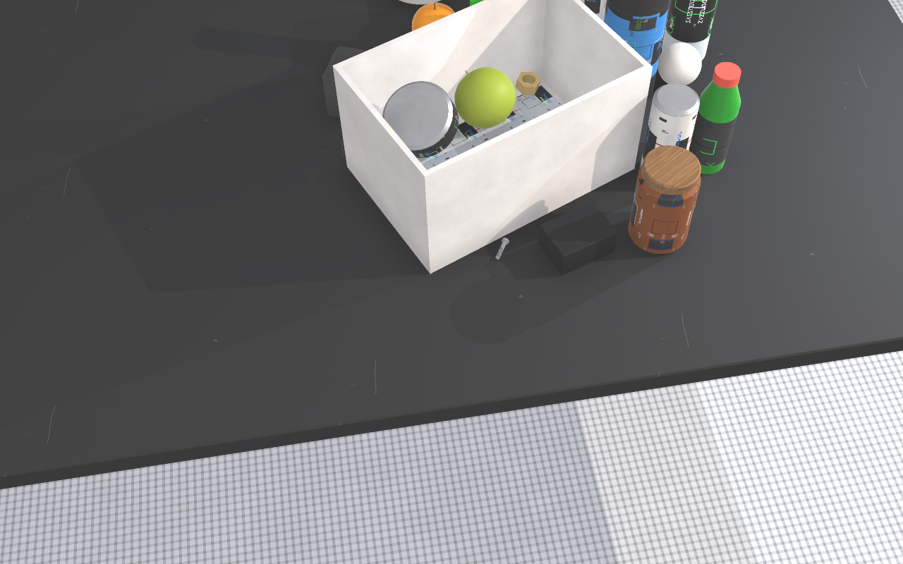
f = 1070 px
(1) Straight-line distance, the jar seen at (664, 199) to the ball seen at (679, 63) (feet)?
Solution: 1 ft
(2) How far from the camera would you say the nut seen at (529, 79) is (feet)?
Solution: 4 ft
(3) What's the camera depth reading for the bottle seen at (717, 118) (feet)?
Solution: 4 ft
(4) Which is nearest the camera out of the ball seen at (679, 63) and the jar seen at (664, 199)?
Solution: the jar
